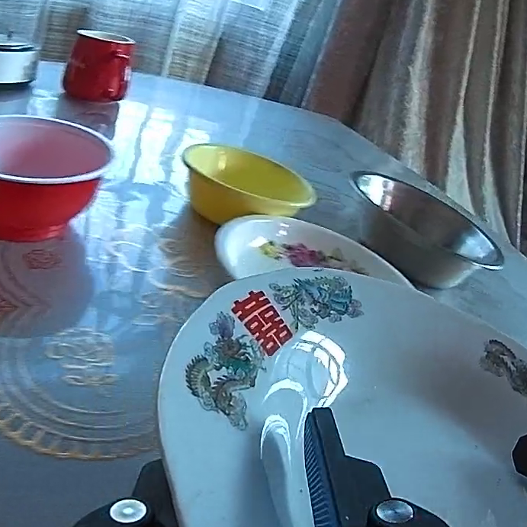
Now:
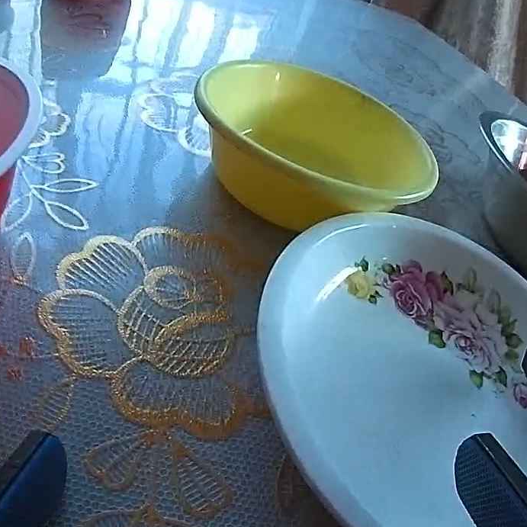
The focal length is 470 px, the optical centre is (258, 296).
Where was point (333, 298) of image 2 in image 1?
[255, 252]
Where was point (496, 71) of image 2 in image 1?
[408, 157]
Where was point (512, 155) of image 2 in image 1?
[378, 199]
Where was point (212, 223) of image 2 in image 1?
[191, 225]
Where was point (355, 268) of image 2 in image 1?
[266, 243]
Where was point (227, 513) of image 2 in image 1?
hidden
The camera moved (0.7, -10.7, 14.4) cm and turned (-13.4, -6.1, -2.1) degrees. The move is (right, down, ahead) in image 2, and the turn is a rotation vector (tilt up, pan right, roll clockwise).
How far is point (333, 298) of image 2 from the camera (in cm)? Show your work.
Same point in image 1: (255, 252)
Lens distortion: small
With the camera's turn undone = (255, 252) rotated by (13.4, 6.1, 2.1) degrees = (310, 137)
Shift in y = 137 - 298 = -161 px
Pixels from centre = 137 - 296 = -159 px
Depth = (focal length * move down - pixels from centre * move ahead) / shift = (470 * (-10.7) - (-159) * 14.4) / (-161) = (-5029 - (-2289.6)) / (-161) = -2739.4 / (-161) = 17.0 cm
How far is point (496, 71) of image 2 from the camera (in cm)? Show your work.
Same point in image 1: (408, 157)
Lens distortion: too large to triangulate
Depth by eye ~ 83.2 cm
